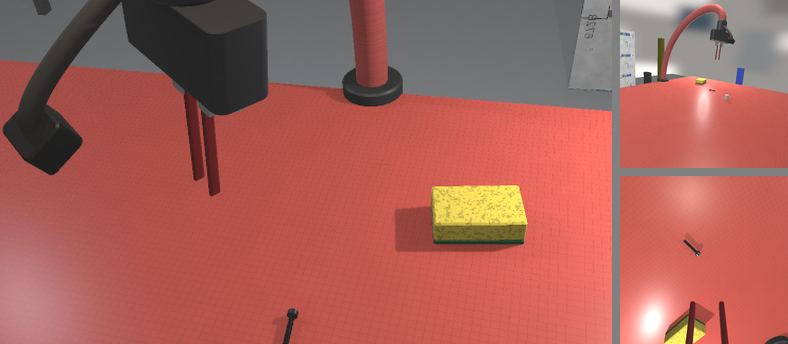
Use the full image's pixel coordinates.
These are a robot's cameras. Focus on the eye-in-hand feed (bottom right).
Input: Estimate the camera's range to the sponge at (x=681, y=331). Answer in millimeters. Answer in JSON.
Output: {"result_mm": 412}
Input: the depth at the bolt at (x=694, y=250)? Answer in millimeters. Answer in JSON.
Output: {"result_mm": 335}
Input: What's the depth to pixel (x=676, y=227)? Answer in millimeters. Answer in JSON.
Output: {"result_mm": 318}
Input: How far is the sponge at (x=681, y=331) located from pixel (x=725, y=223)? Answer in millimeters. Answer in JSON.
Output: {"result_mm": 289}
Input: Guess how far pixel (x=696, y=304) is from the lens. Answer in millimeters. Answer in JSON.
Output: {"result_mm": 417}
